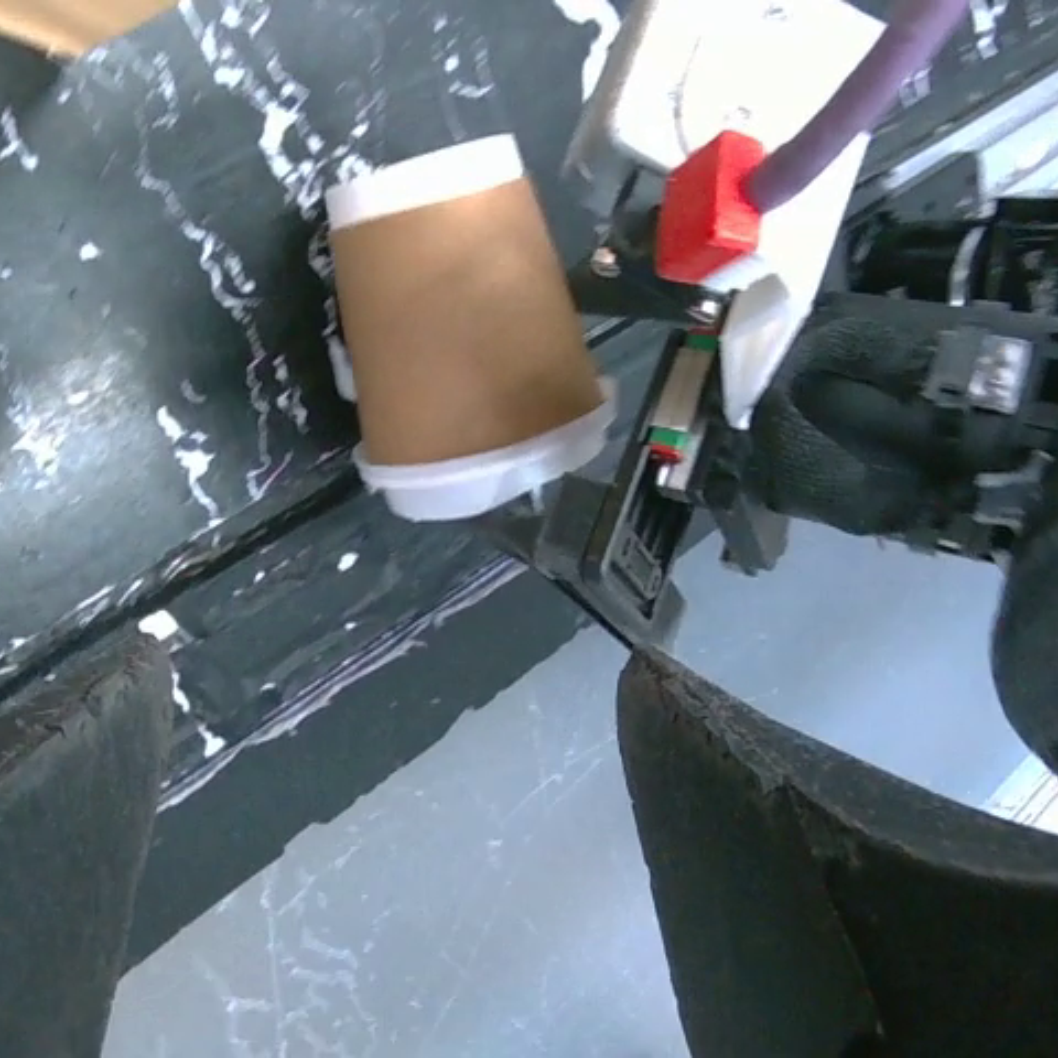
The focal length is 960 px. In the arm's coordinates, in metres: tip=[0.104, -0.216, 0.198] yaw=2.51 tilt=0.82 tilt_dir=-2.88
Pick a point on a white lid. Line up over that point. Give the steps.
White lid: at (446, 490)
Where the gripper would land: (70, 461)
Error right in the image ~ 0.093 m
Error up in the image ~ -0.008 m
Image right, in the arm's axes = (cos(yaw), sin(yaw)) = (cos(2.51), sin(2.51)) = (-0.807, 0.590)
Image up, in the arm's axes = (-sin(yaw), cos(yaw)) = (-0.590, -0.807)
Move = error right * image right + error up * image up = 0.093 * (-0.807, 0.590) + (-0.008) * (-0.590, -0.807) = (-0.070, 0.061) m
Target = tip + move = (0.104, -0.216) + (-0.070, 0.061) = (0.034, -0.155) m
Distance to move = sqrt((-0.070)**2 + 0.061**2) = 0.093 m
Lined up before moving (within 0.02 m)? 0.093 >= 0.02, so no
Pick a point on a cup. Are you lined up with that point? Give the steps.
Cup: at (472, 375)
Where the gripper would land: (70, 461)
Error right in the image ~ 0.098 m
Error up in the image ~ 0.027 m
Image right, in the arm's axes = (cos(yaw), sin(yaw)) = (cos(2.51), sin(2.51)) = (-0.807, 0.590)
Image up, in the arm's axes = (-sin(yaw), cos(yaw)) = (-0.590, -0.807)
Move = error right * image right + error up * image up = 0.098 * (-0.807, 0.590) + 0.027 * (-0.590, -0.807) = (-0.095, 0.036) m
Target = tip + move = (0.104, -0.216) + (-0.095, 0.036) = (0.009, -0.180) m
Distance to move = sqrt((-0.095)**2 + 0.036**2) = 0.102 m
Lined up (within 0.02 m)? 0.102 >= 0.02, so no
